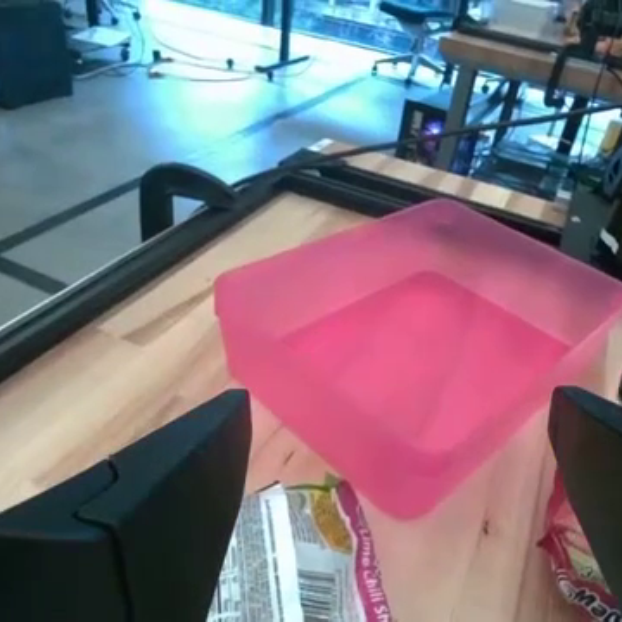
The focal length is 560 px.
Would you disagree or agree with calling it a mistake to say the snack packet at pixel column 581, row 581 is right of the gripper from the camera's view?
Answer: disagree
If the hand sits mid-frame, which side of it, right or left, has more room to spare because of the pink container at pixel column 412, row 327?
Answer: left
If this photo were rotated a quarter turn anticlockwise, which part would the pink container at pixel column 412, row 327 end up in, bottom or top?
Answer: top
